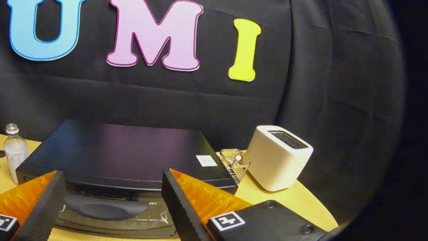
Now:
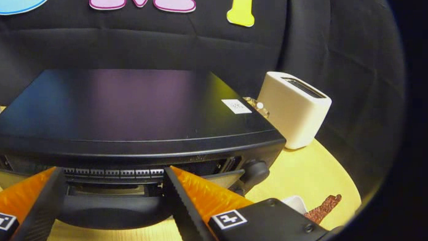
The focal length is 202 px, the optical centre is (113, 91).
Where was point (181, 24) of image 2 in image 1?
[185, 82]
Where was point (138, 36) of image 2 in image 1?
[146, 90]
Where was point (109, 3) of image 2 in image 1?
[123, 60]
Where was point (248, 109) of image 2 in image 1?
[215, 163]
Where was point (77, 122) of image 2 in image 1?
[85, 164]
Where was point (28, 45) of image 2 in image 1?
[50, 89]
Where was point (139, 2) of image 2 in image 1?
[149, 61]
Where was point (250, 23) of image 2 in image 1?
[251, 78]
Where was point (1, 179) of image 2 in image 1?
hidden
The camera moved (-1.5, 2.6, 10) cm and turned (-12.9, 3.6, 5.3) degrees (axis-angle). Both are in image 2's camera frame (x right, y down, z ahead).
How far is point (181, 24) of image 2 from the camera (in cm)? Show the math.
Same point in image 1: (185, 82)
Lens distortion: too large to triangulate
Depth ≈ 63.2 cm
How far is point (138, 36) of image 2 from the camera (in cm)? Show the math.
Same point in image 1: (146, 90)
Lens distortion: too large to triangulate
Depth ≈ 63.5 cm
